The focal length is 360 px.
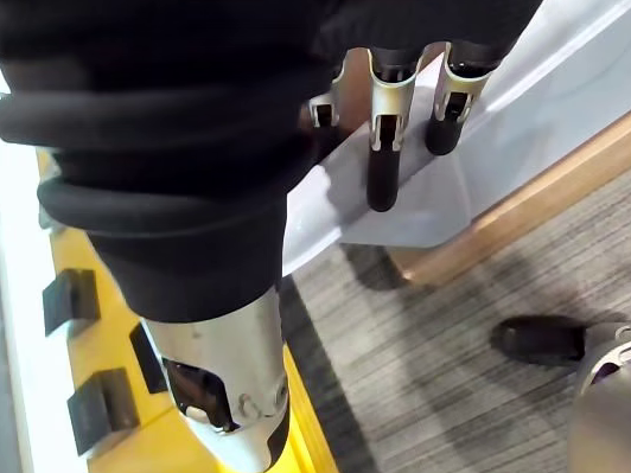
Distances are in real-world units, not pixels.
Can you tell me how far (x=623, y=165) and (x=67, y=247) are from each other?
99.2cm

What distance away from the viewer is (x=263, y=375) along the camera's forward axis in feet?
0.250

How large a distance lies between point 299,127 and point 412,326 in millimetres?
605

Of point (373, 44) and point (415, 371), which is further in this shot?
point (415, 371)

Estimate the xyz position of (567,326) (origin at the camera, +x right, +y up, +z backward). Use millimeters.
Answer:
(353, -126, -492)

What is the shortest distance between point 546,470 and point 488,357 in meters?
0.161

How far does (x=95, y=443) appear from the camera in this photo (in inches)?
22.37

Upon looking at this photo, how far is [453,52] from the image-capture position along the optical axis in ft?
0.309

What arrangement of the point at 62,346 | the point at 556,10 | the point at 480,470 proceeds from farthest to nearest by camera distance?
the point at 62,346, the point at 480,470, the point at 556,10

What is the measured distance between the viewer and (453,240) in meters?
0.414

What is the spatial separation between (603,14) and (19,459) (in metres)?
1.181

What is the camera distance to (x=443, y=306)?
1.953ft

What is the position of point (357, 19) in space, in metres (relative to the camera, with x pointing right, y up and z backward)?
(0.007, 0.034, -0.056)

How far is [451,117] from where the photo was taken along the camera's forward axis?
126 millimetres

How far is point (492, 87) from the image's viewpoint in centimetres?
14.4

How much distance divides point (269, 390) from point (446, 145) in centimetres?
11.6

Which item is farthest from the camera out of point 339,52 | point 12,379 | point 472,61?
point 12,379

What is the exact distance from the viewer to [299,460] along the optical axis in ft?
1.475

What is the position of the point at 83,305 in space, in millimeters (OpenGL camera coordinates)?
(-432, -128, -693)

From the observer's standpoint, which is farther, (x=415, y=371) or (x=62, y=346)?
(x=62, y=346)

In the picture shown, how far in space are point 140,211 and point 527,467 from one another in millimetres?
650

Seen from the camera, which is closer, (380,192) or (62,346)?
(380,192)

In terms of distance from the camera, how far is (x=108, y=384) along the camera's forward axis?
2.016 feet
